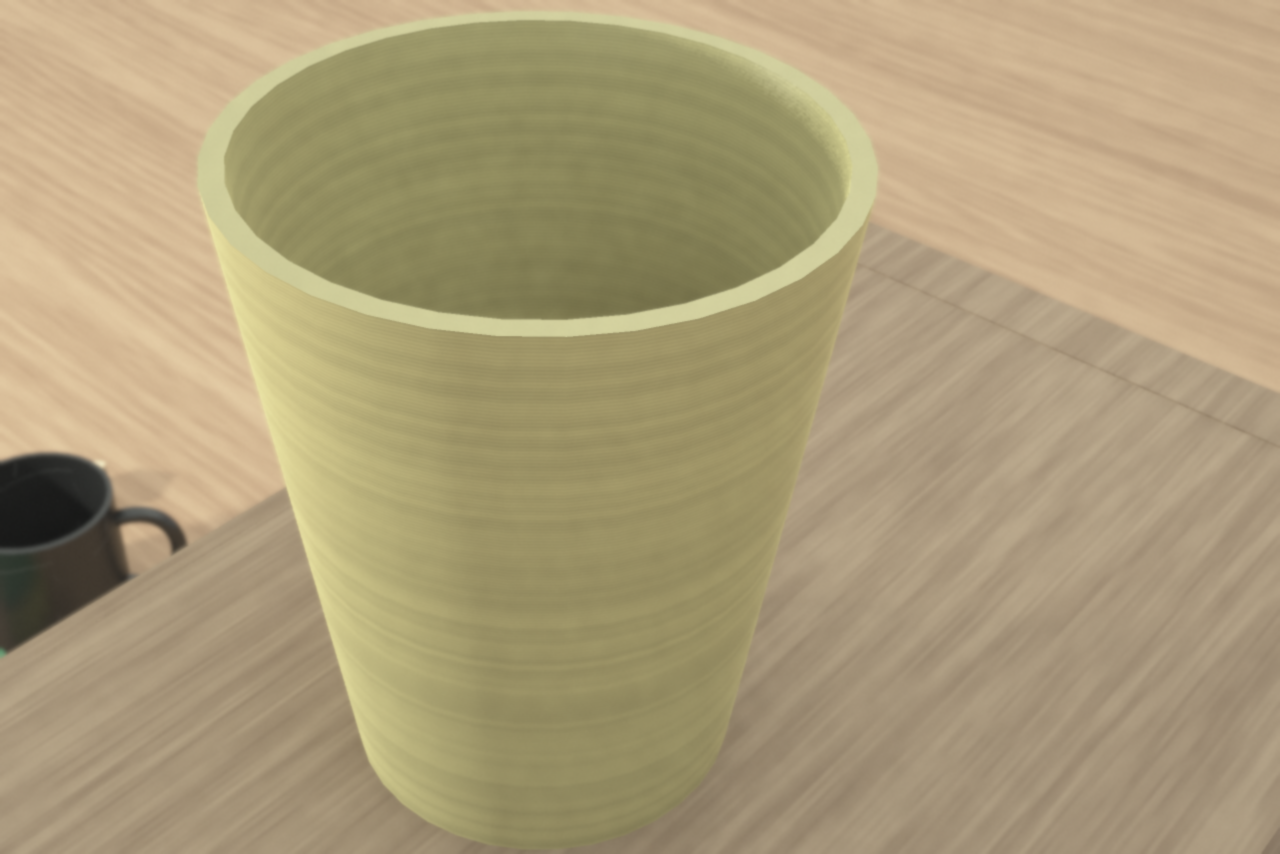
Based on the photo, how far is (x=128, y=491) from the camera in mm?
1099

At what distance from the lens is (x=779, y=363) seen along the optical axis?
18.5 cm

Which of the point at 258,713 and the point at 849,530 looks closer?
the point at 258,713

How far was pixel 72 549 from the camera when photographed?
3.061ft

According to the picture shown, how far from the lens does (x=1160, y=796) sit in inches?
9.60

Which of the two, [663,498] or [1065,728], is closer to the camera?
[663,498]

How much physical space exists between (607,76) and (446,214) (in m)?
0.030

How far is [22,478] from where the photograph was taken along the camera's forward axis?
0.993 m

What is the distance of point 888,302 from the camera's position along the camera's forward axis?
34.7 cm

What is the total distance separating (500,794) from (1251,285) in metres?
1.239

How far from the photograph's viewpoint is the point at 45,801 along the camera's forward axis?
23.7 cm

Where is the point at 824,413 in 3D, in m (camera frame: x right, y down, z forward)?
(0.034, -0.003, 0.315)

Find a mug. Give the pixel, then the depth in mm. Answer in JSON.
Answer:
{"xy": [73, 563], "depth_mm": 938}

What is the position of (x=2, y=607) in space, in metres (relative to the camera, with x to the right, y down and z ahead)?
(-0.356, 0.101, 0.944)

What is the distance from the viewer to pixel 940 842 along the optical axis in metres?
0.236

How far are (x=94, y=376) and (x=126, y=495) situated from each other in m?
0.142

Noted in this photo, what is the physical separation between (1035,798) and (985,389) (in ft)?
0.332

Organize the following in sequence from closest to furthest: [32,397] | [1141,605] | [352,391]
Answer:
[352,391]
[1141,605]
[32,397]
